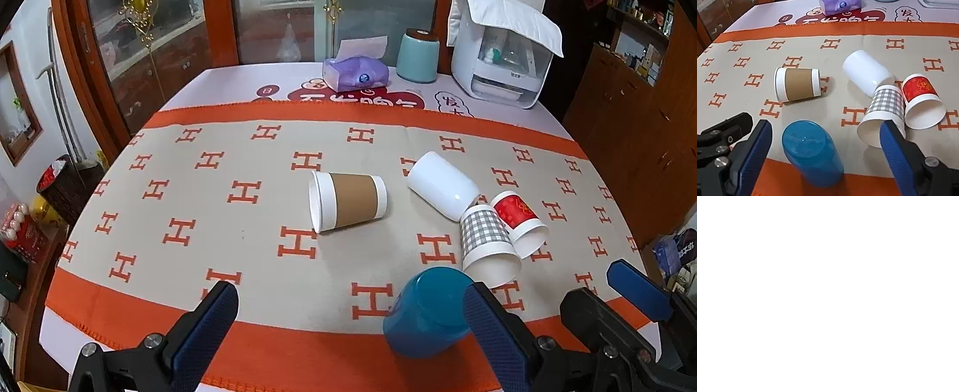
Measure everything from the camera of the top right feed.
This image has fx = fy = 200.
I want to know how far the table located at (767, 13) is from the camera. 81.1 cm
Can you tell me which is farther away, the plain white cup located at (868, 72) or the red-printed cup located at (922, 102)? The plain white cup
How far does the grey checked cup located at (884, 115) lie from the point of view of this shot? 25.5 cm
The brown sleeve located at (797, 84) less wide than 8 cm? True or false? True
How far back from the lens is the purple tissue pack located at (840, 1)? 63.8 cm
